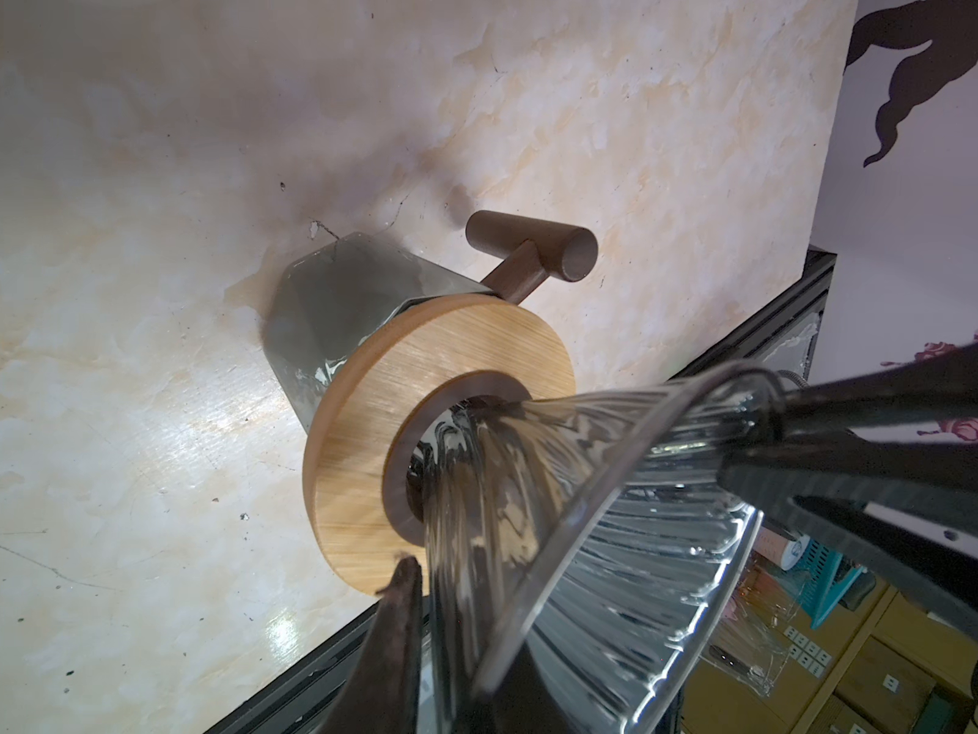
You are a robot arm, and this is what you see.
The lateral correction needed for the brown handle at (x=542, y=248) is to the right.
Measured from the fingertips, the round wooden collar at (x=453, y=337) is 2.3 inches away.
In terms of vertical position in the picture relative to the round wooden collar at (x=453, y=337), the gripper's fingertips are further down.
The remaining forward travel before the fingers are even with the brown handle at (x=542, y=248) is 3.7 inches.
